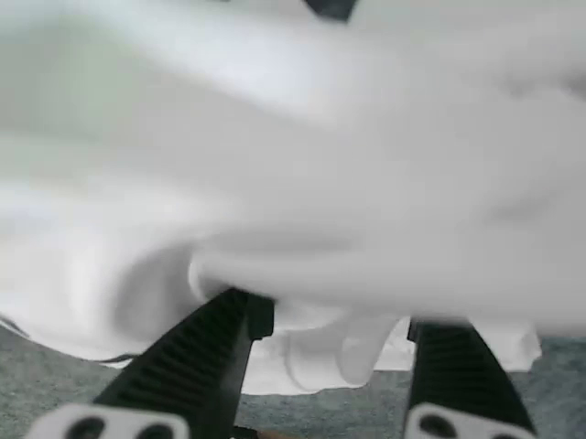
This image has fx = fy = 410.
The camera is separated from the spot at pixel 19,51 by 9 cm.
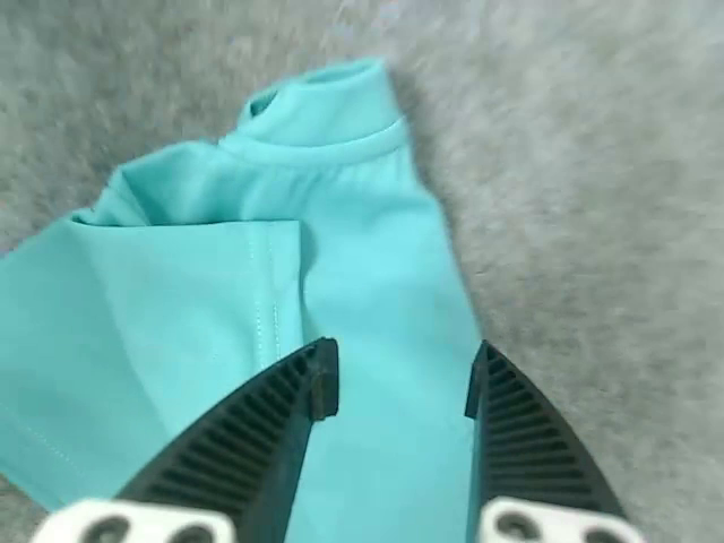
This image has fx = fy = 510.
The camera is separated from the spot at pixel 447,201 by 21 cm.
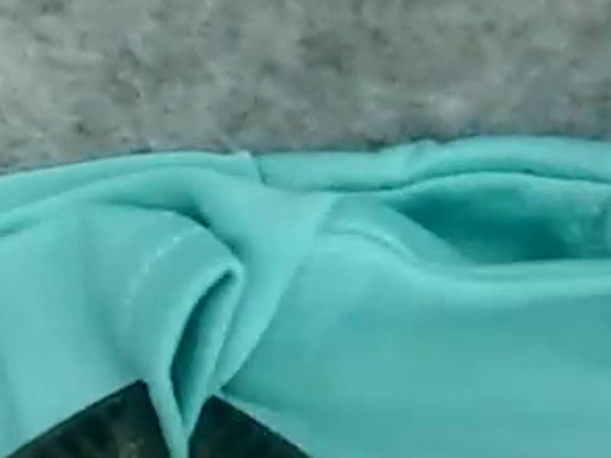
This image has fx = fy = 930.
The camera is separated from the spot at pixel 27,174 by 12 cm.
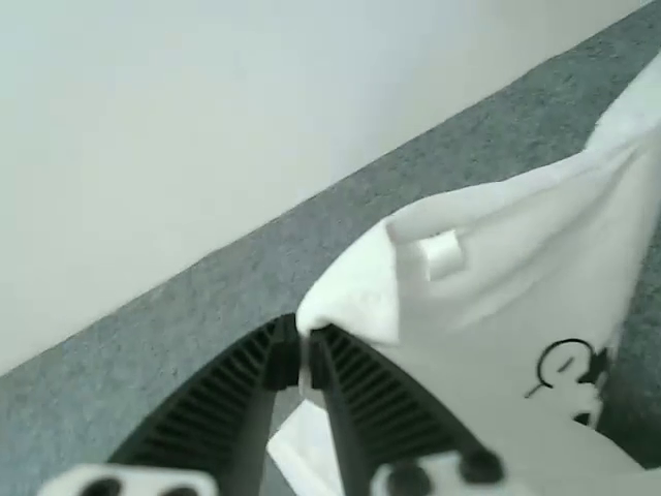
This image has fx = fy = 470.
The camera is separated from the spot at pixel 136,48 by 36 cm.
